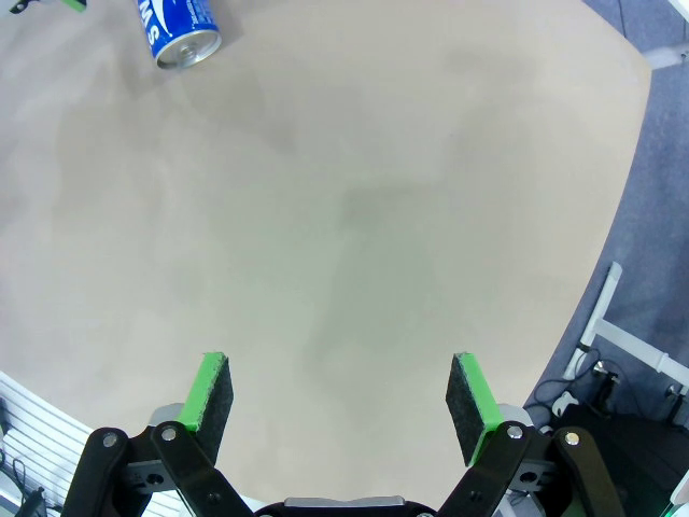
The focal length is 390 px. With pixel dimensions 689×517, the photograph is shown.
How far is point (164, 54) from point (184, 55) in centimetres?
2.6

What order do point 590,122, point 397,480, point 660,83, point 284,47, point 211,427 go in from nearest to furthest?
point 211,427 → point 284,47 → point 590,122 → point 397,480 → point 660,83

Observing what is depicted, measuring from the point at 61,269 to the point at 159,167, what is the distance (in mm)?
141

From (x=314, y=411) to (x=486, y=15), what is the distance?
1.323 ft

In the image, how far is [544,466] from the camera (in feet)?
0.269

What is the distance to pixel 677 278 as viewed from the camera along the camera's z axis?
1.402 meters

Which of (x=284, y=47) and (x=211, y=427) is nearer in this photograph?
(x=211, y=427)

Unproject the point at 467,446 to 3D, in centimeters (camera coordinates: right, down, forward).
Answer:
(3.7, 5.4, 10.5)

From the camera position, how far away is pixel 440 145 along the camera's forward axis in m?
0.310

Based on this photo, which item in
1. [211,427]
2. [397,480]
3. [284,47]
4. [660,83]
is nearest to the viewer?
[211,427]

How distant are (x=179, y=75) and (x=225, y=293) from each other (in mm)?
189

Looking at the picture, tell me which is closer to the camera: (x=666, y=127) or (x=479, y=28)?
(x=479, y=28)

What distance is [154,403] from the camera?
33.0cm

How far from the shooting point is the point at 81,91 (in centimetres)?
27.3

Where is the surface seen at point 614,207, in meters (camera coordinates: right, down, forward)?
(0.285, -0.062, 0.343)

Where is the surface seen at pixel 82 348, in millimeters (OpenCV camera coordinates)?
(-255, 80, 313)

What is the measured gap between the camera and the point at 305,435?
1.179 ft

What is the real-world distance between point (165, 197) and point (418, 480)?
39.3 cm

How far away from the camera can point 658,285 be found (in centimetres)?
139.8

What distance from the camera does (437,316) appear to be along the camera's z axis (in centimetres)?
34.7

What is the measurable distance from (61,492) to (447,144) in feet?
2.059

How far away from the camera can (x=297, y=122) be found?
0.294 m
